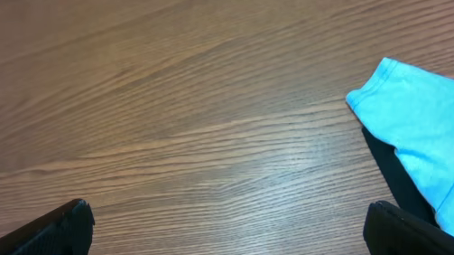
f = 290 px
The forward distance from the fingertips along the approach axis to the light blue garment at (x=446, y=118) is 0.192 metres.
Distance from the claw tips to the sleeve at (x=424, y=110) is estimated at 0.292 metres.
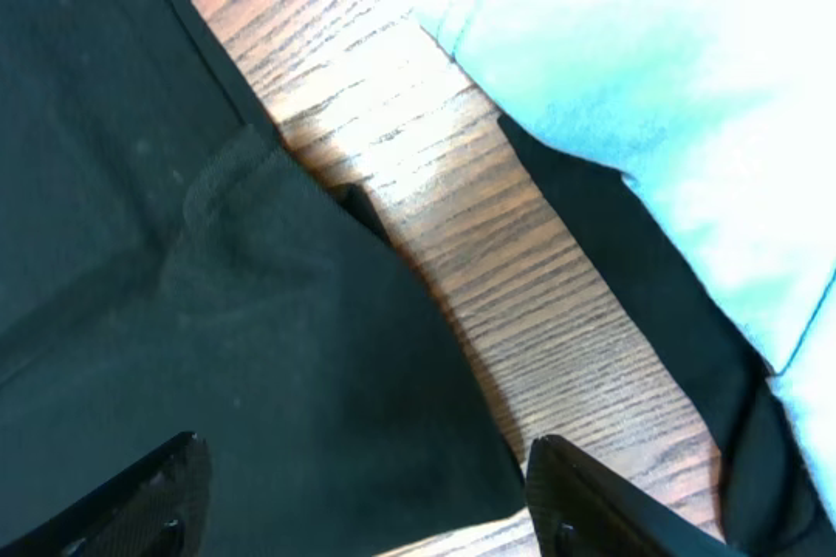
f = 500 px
The forward distance from the fingertips along the approach axis to the cloth at (x=140, y=294) is 0.095 metres.
Distance from the claw tips to the black fabric at (x=771, y=517) is estimated at 0.148 metres.
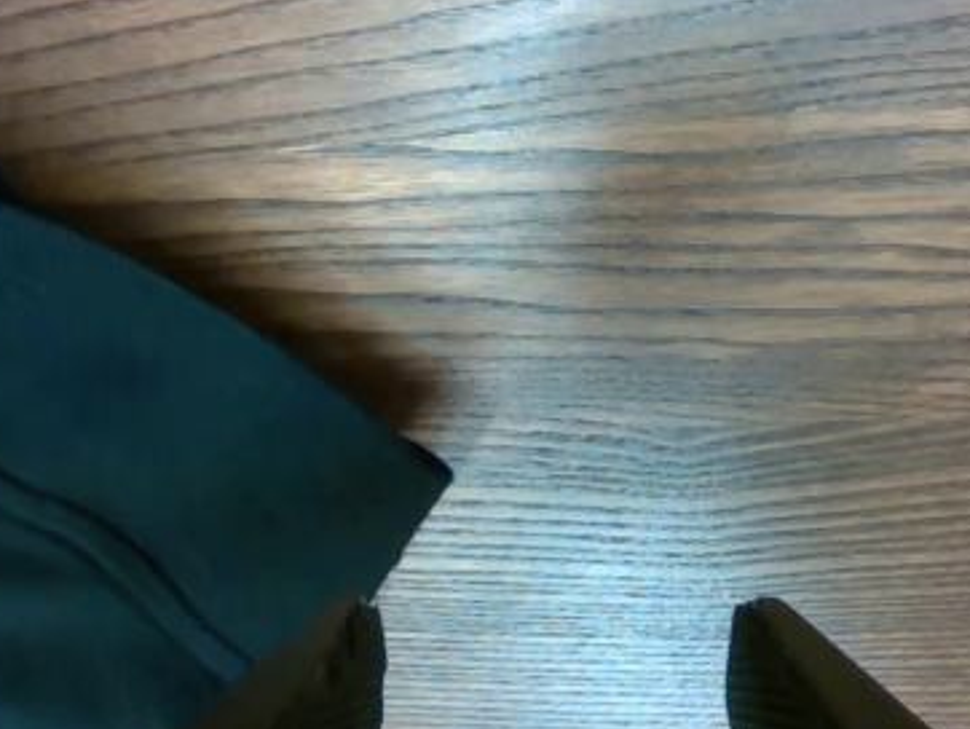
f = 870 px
The forward distance from the fingertips along the approach axis to the black fabric at (x=194, y=499) is 0.101 metres.
